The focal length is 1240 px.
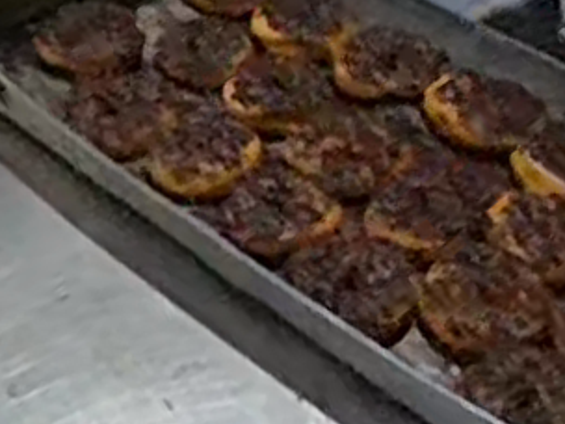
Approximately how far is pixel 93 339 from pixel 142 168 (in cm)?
16.0

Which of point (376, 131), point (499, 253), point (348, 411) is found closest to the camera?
point (348, 411)

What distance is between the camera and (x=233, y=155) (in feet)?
3.329

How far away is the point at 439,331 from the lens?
903 mm

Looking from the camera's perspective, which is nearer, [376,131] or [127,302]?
[127,302]

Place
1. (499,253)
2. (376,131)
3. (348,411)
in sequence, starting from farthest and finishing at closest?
(376,131), (499,253), (348,411)

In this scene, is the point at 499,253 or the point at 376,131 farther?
the point at 376,131

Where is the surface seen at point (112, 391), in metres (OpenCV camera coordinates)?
(-0.118, 0.125, 0.887)

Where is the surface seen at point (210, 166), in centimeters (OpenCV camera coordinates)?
(-5.8, -3.7, 100.9)

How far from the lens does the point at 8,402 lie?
2.885ft

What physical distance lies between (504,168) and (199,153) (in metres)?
0.257

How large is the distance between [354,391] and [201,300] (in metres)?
0.142

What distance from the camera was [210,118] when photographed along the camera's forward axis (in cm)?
107.3

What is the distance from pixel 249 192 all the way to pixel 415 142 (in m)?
0.165

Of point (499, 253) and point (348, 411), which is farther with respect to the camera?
point (499, 253)

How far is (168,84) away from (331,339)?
0.344m

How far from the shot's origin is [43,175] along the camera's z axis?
3.490ft

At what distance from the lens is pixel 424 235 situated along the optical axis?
96.4 cm

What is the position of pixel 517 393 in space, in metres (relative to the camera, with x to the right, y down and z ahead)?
(0.165, 0.127, 0.872)

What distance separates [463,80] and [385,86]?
2.92 inches

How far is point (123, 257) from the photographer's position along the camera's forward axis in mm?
988

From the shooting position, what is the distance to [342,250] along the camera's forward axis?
0.942m

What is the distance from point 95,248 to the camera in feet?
3.271
